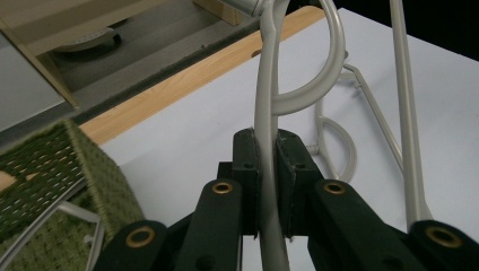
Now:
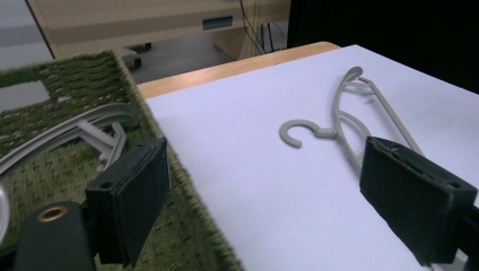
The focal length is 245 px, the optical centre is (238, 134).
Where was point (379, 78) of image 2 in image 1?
[367, 56]
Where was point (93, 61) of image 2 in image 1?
[48, 137]
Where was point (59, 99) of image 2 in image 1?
[27, 178]
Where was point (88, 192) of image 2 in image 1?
on the gripper
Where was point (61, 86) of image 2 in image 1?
[25, 167]
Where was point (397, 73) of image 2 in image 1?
[388, 45]
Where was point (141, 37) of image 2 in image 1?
[113, 16]
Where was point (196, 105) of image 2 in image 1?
[172, 133]
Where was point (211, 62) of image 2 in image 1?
[194, 27]
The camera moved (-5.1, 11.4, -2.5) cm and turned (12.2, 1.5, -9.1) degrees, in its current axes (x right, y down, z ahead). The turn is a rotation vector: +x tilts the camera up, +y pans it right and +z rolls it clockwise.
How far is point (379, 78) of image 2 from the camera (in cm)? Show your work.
Same point in image 1: (367, 56)
Lens distortion: small
Without the rotation = (367, 56) rotated by (-12.2, -1.5, 9.1) degrees = (361, 131)
Parallax in y = 131 - 78 = 53 px
Pixels from centre = 131 - 134 = -3 px
Depth = (focal length * move down - pixels from centre * move ahead) / parallax = (245 * 11.4 - (-3) * (-2.5)) / 53 = (2793 - 7.5) / 53 = 2785.5 / 53 = 52.6 cm
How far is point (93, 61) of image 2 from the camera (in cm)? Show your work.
Same point in image 1: (48, 137)
Lens distortion: small
Without the rotation = (48, 137) rotated by (-12.2, -1.5, 9.1) degrees = (33, 158)
Parallax in y = 158 - 61 = 97 px
Pixels from centre = 158 - 134 = 24 px
Depth = (focal length * move down - pixels from centre * move ahead) / parallax = (245 * 11.4 - 24 * (-2.5)) / 97 = (2793 - (-60)) / 97 = 2853 / 97 = 29.4 cm
